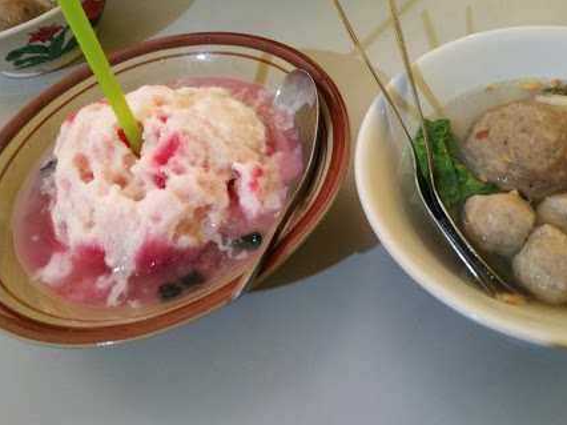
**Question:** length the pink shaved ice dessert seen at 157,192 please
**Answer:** ~15.5 cm

